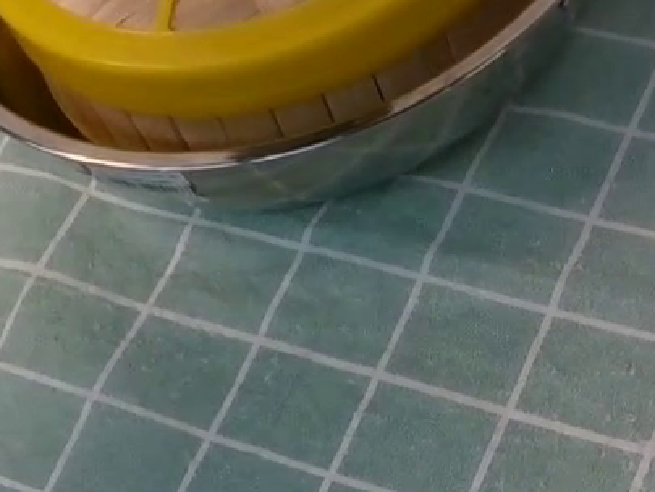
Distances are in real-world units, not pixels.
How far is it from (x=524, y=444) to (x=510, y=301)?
0.180ft

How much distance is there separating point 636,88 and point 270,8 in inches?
5.62

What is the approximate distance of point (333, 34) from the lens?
1.560 ft

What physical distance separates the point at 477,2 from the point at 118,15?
0.121 meters

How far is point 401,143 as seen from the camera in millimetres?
505

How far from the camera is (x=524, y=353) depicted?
1.612ft

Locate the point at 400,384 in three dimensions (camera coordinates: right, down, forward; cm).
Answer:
(2.5, 4.7, 49.7)

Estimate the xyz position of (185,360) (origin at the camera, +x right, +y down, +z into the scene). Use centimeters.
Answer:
(-5.1, 4.1, 52.5)

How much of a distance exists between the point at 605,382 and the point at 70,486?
0.615 ft

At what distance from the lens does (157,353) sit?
0.529m

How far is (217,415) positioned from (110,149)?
9.8cm

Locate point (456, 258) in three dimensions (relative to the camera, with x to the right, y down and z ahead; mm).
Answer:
(46, 4, 519)

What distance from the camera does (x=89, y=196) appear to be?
579 millimetres

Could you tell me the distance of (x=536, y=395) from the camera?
482 millimetres

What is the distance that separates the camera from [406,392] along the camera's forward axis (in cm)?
49.5

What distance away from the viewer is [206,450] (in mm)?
502

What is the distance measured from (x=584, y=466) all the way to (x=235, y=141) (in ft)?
0.539

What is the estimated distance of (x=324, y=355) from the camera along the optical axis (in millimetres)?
511
